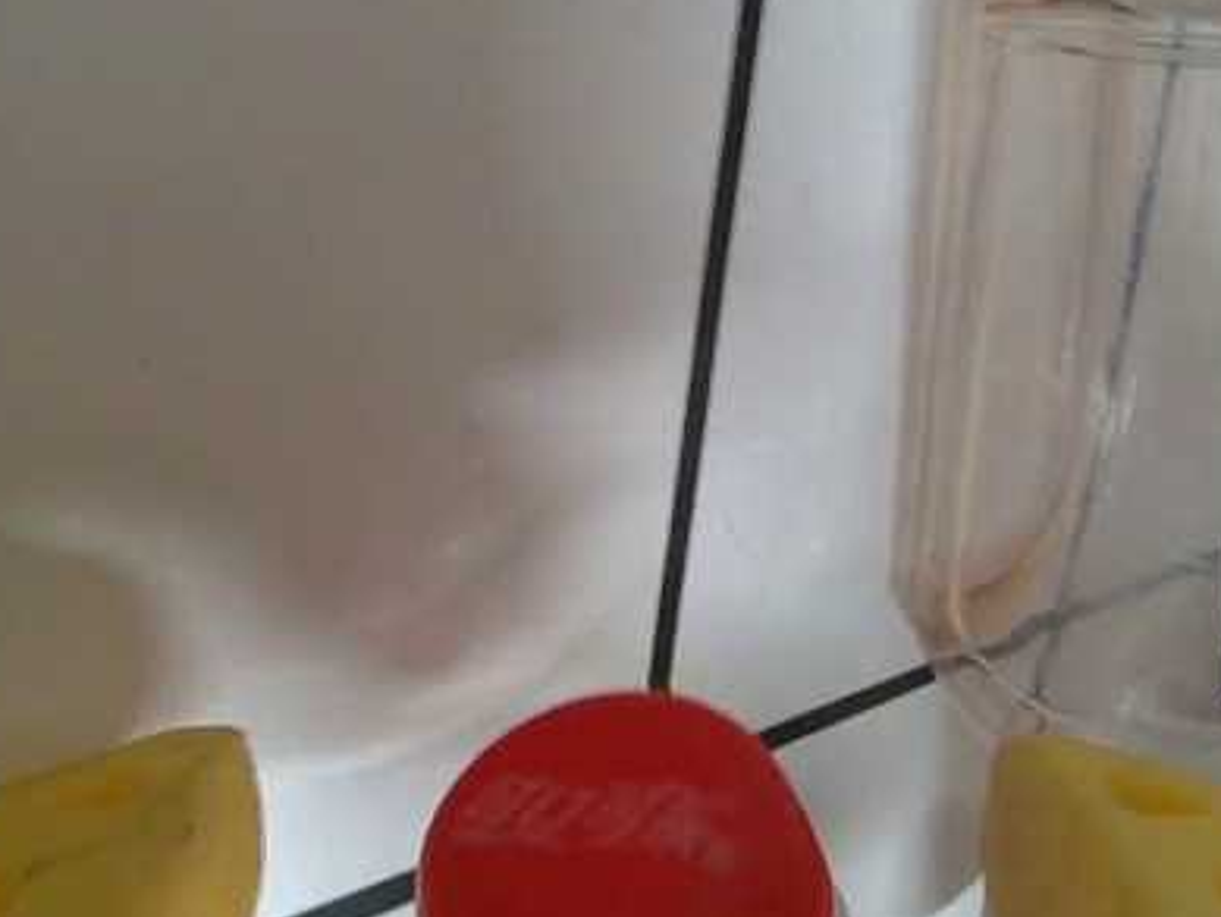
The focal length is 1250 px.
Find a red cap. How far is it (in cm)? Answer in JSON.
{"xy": [626, 884], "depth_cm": 7.7}
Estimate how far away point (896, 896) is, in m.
0.195
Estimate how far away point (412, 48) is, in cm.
10.2
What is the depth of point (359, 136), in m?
0.101
